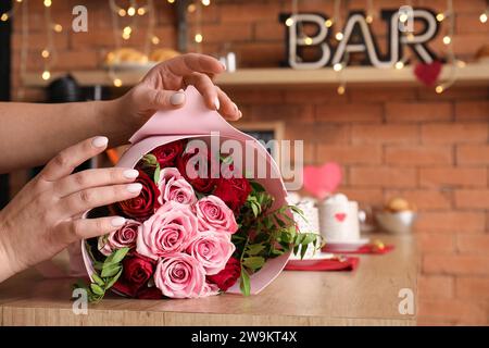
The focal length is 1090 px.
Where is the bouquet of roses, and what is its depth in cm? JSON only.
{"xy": [190, 230], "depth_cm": 151.5}
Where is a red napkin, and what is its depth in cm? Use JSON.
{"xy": [324, 264], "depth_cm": 189.2}
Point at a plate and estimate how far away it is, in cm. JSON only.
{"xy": [346, 245], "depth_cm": 229.0}
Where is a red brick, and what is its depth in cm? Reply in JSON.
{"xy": [350, 112], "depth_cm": 339.7}
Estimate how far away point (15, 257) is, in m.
1.498
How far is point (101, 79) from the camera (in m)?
3.312
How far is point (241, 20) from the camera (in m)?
3.469
